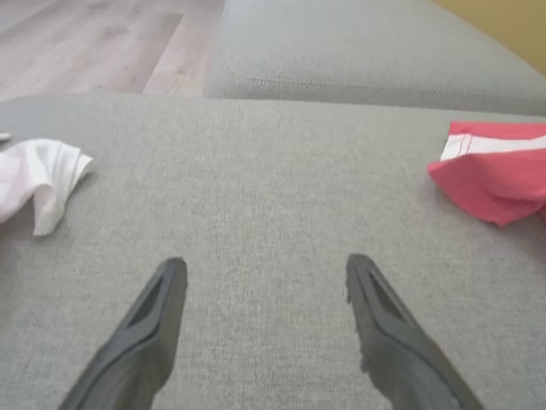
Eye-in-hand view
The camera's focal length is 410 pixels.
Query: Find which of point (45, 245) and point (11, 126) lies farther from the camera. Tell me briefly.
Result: point (11, 126)
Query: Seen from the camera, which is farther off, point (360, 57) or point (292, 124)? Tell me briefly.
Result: That's point (360, 57).
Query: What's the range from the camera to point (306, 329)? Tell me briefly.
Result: The depth is 18.5 cm.
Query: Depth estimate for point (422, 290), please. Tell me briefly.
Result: It's 20.8 cm away.
